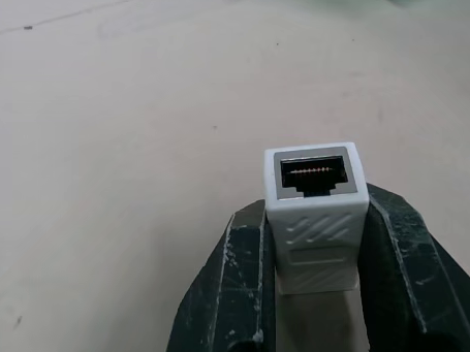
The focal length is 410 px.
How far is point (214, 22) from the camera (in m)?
0.21
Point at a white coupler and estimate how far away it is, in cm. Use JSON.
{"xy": [312, 215], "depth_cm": 8.1}
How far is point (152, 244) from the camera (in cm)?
11.3
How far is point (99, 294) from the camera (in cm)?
10.4
